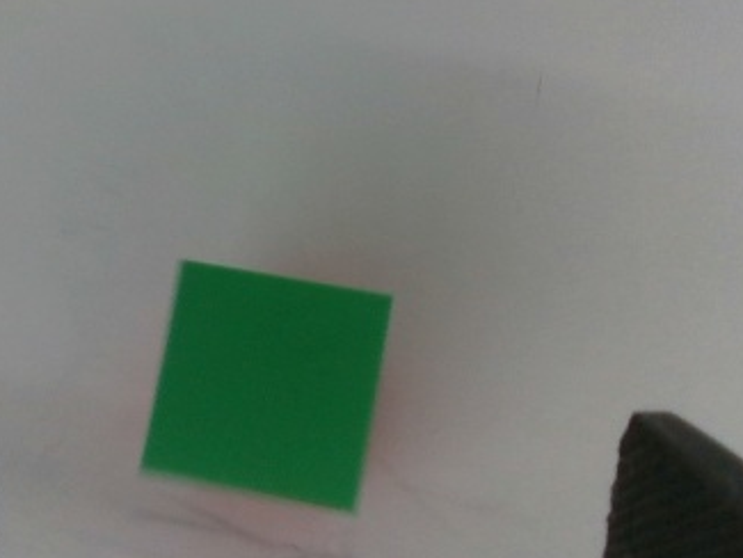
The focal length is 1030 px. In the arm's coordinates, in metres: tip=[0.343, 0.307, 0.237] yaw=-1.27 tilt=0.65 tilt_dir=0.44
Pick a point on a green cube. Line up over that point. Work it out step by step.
Green cube: at (266, 385)
Where the gripper would land: (327, 498)
Error right in the picture ~ -0.014 m
Error up in the picture ~ 0.025 m
Picture right, in the arm's axes = (cos(yaw), sin(yaw)) = (cos(-1.27), sin(-1.27)) = (0.296, -0.955)
Picture up, in the arm's axes = (-sin(yaw), cos(yaw)) = (0.955, 0.296)
Move = error right * picture right + error up * picture up = -0.014 * (0.296, -0.955) + 0.025 * (0.955, 0.296) = (0.020, 0.021) m
Goal = tip + move = (0.343, 0.307) + (0.020, 0.021) = (0.363, 0.328) m
Length of the move = sqrt(0.020**2 + 0.021**2) = 0.029 m
Lined up to begin with (within 0.02 m)? 0.029 >= 0.02, so no
